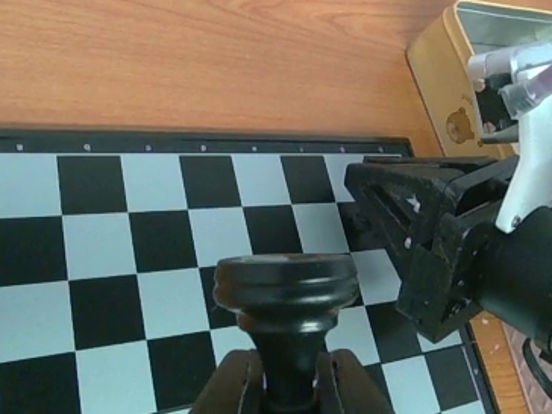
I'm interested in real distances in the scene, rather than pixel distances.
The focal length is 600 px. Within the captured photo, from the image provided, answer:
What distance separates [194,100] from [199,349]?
0.501 ft

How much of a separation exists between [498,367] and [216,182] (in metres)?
0.221

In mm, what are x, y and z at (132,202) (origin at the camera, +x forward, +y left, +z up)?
(299, 72, 3)

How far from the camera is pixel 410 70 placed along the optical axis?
466mm

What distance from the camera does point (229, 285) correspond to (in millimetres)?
87

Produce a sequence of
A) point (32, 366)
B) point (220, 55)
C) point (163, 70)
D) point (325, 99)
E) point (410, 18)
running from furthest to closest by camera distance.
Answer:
point (410, 18) → point (325, 99) → point (220, 55) → point (163, 70) → point (32, 366)

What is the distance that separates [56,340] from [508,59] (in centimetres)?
22.5

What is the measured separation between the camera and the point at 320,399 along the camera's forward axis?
86 millimetres

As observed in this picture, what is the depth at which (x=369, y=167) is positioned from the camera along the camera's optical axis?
0.326 meters

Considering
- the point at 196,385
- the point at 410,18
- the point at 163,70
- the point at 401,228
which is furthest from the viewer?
the point at 410,18

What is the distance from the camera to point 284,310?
84 mm

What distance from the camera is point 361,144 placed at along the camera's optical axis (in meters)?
0.388

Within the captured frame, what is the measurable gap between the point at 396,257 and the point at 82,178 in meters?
0.165

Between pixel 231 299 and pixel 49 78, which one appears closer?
pixel 231 299

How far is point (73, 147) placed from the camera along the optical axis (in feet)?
0.971

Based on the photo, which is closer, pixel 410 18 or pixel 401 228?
pixel 401 228

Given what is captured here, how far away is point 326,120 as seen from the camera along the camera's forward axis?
1.324ft

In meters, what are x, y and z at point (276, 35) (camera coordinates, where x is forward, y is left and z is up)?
(0.414, -0.001, 0.122)

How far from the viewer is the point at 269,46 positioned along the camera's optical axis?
40.7 cm

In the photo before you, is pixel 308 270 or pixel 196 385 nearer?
pixel 308 270

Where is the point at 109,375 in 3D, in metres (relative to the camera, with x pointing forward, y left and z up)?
(0.264, 0.072, -0.073)

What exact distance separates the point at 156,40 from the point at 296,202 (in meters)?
0.134

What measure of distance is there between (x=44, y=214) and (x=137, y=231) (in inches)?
1.72
